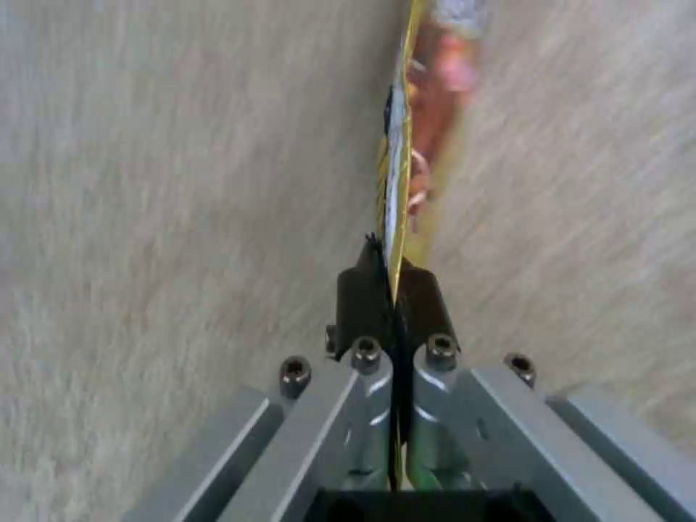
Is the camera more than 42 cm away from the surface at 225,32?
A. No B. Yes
A.
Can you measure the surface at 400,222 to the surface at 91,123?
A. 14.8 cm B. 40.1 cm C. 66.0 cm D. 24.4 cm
A.
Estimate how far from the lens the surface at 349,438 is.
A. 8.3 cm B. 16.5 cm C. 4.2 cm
A.
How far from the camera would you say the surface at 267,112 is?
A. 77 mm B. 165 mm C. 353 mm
B.
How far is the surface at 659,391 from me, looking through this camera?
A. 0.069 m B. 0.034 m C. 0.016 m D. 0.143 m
D.
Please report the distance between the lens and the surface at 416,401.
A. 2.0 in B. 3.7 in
B.
